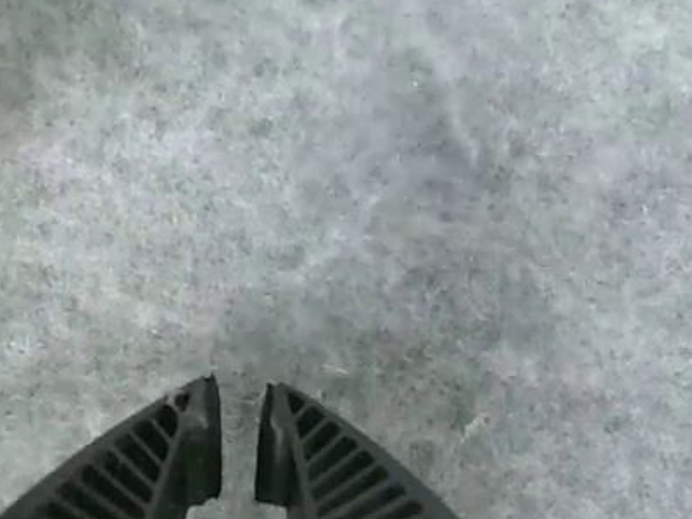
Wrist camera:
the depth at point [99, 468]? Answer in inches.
roughly 4.0 inches
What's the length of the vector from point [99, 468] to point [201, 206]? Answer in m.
roughly 0.074 meters
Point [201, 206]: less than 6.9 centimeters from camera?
no
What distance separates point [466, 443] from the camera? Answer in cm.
roughly 17.1 centimeters
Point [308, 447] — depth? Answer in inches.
roughly 4.5 inches
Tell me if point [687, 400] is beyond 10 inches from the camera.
no
